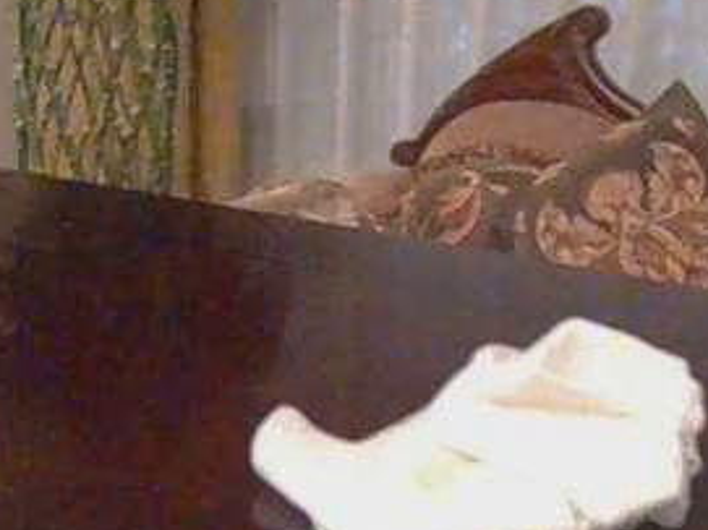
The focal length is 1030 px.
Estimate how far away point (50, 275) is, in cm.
40.8
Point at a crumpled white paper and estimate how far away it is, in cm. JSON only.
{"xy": [492, 447], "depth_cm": 22.7}
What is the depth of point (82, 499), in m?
0.242
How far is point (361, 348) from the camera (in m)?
0.348
